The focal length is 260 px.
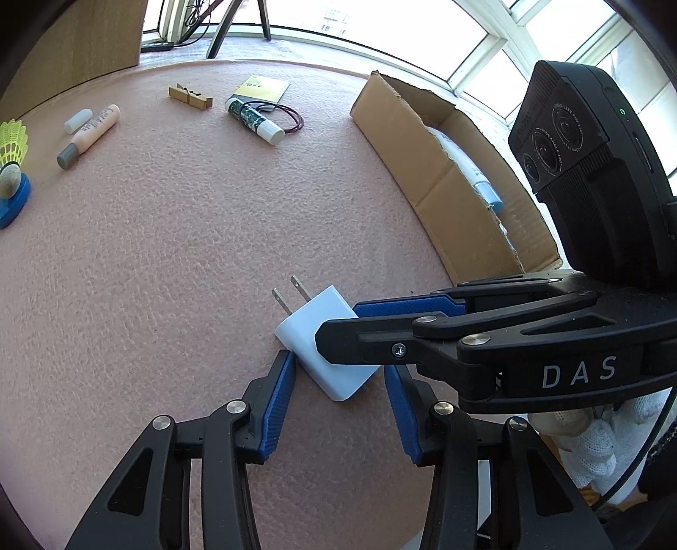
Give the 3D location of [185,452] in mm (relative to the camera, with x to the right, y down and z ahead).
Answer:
(-50, 53, 61)

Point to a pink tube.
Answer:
(89,135)

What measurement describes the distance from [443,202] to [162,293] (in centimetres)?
20.2

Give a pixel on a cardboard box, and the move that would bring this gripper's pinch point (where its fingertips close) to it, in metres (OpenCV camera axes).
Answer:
(444, 185), offset (0.082, -0.115, 0.050)

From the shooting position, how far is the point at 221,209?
146 millimetres

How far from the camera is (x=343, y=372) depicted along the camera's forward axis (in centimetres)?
11.7

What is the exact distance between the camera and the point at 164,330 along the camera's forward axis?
0.107 meters

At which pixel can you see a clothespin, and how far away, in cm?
[190,96], 16.2 cm

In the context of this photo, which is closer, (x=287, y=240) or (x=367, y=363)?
(x=367, y=363)

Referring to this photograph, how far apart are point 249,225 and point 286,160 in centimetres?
7.3

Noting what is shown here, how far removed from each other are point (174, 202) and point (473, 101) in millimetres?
1207

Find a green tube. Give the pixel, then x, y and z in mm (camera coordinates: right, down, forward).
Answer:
(253, 120), at (-71, -138, 173)

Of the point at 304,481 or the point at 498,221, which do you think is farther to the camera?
the point at 498,221

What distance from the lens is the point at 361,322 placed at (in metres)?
0.099

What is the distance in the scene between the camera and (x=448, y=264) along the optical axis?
20.2 cm

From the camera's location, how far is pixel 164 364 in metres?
0.101

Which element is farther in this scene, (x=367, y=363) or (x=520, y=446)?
(x=367, y=363)

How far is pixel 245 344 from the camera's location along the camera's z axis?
122 mm

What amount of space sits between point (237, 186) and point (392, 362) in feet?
0.481

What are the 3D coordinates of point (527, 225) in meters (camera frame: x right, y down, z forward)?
(0.235, -0.080, 0.260)

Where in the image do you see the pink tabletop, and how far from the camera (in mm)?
[169, 254], 121 mm

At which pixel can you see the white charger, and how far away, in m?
(303,337), 0.116 m

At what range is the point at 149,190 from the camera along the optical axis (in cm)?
12.8
